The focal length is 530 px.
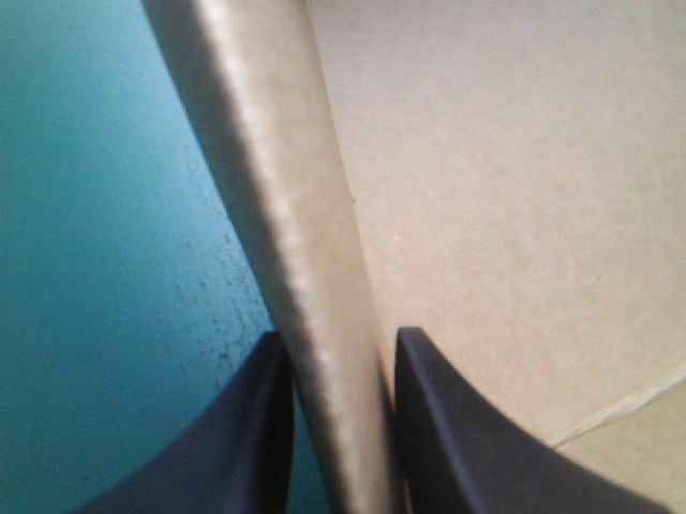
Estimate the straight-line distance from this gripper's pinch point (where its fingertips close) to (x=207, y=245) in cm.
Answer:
28.0

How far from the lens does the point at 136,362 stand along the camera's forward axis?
359mm

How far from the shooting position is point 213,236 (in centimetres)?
38.4

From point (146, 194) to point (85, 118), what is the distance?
77mm

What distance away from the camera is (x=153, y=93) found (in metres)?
0.41

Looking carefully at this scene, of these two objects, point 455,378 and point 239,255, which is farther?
point 239,255

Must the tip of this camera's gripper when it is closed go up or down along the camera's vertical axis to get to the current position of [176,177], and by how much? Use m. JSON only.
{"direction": "up", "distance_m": 0.071}

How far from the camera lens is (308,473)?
347 mm

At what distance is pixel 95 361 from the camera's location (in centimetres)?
35.7

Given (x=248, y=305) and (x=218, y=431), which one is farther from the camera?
(x=248, y=305)

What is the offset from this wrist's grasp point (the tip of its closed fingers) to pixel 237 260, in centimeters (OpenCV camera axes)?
(-7.5, -1.0, 26.1)

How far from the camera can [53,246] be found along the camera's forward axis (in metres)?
0.38

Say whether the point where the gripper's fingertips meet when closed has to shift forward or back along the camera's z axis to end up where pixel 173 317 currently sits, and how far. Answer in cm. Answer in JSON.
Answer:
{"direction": "forward", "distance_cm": 24.8}

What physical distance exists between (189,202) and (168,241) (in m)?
0.03

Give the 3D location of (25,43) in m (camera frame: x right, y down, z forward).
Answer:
(-0.242, -0.145, 0.413)

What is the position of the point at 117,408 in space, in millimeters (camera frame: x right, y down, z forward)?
(-145, 117, 351)

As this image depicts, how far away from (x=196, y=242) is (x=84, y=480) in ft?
0.55

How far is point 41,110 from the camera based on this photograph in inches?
15.77

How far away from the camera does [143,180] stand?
1.285ft

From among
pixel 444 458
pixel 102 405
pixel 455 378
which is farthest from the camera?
pixel 102 405

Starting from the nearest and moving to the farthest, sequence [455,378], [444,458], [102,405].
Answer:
[444,458], [455,378], [102,405]

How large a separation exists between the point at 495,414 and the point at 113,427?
333 mm

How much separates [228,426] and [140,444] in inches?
12.15

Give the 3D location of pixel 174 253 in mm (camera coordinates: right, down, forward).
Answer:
(-118, 16, 379)

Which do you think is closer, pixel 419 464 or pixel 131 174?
pixel 419 464

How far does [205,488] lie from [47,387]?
0.34 metres

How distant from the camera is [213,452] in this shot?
2.88 inches
